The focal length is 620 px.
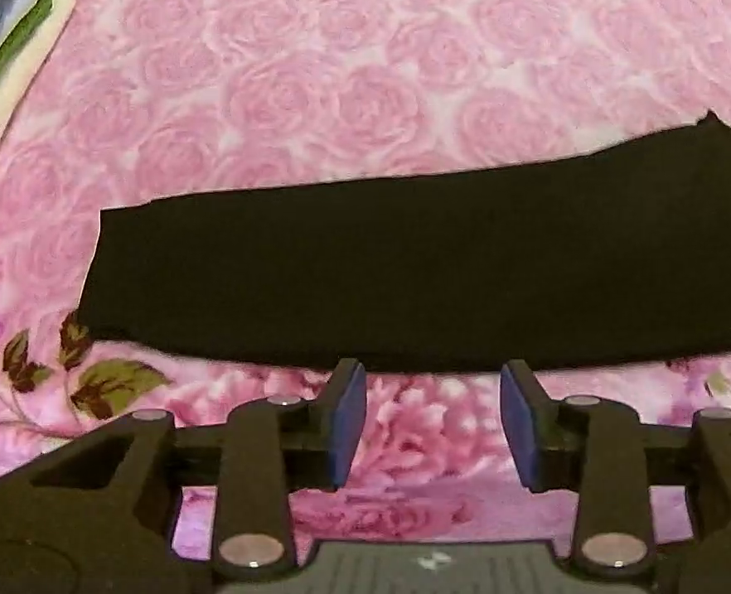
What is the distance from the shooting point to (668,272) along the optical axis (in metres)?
0.492

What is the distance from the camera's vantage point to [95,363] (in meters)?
0.463

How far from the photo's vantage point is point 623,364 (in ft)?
1.512

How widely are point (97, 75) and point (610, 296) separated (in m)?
0.604

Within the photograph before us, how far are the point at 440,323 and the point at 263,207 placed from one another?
18.8cm

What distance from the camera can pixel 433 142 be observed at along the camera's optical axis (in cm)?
58.8

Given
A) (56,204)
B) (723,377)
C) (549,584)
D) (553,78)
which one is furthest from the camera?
(553,78)

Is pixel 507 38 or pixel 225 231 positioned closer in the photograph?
pixel 225 231

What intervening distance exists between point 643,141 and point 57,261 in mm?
579

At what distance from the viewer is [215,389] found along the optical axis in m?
0.456

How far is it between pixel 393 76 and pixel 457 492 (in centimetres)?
43.0

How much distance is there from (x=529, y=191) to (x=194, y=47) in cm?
42.4

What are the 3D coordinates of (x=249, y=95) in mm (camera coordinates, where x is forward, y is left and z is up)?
(626, 126, 210)

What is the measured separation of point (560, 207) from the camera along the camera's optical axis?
0.532 metres

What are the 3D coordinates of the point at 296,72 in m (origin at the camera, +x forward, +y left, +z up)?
(0.645, 0.079, 0.243)

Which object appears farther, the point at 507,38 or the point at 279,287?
the point at 507,38

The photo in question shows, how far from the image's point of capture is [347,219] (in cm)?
53.1

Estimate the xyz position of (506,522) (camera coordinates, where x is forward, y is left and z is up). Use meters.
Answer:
(0.504, -0.117, -0.198)

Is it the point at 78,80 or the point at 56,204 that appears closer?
the point at 56,204

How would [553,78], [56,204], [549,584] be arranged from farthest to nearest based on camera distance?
1. [553,78]
2. [56,204]
3. [549,584]

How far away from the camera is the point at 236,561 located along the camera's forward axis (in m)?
0.064

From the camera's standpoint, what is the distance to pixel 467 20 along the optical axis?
0.689 meters

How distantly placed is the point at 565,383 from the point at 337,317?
0.183 m
